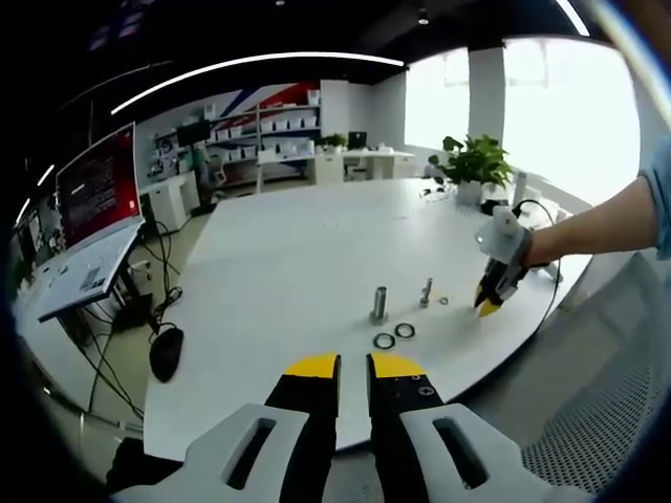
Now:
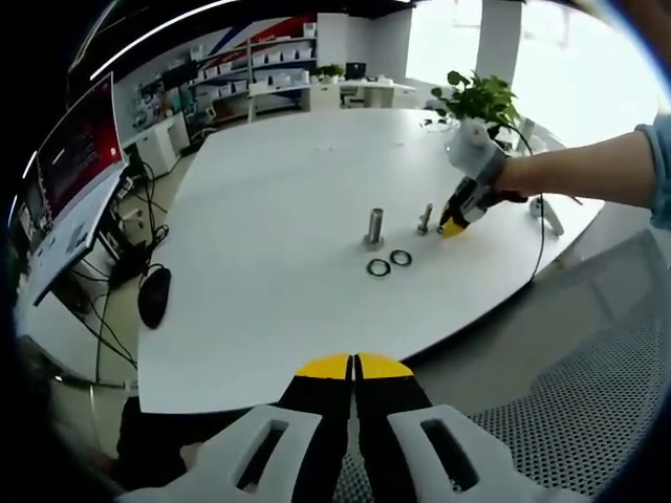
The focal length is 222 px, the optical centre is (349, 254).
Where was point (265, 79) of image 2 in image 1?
[273, 146]
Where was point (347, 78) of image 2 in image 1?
[350, 148]
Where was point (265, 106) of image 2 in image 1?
[273, 174]
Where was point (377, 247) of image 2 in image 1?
[382, 322]
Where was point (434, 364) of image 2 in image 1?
hidden
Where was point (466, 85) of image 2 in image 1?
[460, 149]
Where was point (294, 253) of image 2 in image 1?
[303, 327]
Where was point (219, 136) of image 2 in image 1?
[231, 204]
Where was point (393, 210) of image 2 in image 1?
[397, 285]
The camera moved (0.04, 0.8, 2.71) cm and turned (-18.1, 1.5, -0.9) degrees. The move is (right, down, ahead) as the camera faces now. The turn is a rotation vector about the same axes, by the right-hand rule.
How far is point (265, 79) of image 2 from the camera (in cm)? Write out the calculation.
Match in image 1: (273, 146)
Lens distortion: too large to triangulate
Estimated depth ~ 359.3 cm
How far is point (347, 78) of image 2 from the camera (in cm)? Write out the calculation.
Match in image 1: (350, 148)
Lens distortion: too large to triangulate
Estimated depth ~ 279.9 cm
